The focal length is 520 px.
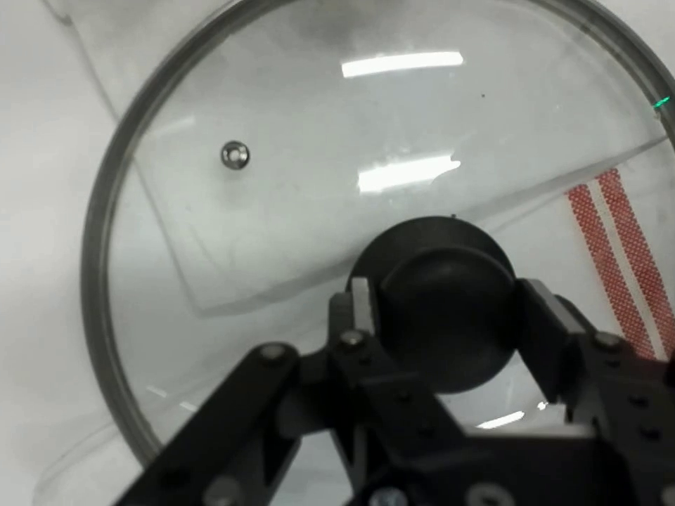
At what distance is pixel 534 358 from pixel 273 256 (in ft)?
0.345

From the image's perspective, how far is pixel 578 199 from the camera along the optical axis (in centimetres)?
22.1

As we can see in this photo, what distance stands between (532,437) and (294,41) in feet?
0.542

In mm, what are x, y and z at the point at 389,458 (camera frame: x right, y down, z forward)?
(9, 35, 87)

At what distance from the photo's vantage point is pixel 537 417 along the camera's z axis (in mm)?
232

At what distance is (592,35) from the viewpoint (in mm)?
207

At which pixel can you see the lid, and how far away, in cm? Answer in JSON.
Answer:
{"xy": [291, 105], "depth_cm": 20.2}

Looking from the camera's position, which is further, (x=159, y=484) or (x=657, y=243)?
(x=657, y=243)

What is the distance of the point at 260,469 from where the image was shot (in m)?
0.104

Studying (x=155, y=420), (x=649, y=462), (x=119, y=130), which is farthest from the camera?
(x=155, y=420)

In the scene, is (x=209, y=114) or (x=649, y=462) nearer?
(x=649, y=462)

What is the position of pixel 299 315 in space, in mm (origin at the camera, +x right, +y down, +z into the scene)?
(-15, 26, 213)

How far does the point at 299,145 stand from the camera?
0.671 feet

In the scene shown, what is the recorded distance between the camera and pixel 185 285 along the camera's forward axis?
20.7cm

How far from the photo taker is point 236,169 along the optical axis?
7.97 inches

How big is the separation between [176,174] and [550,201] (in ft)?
0.508

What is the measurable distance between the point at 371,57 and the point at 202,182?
8.3 centimetres

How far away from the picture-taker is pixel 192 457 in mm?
90
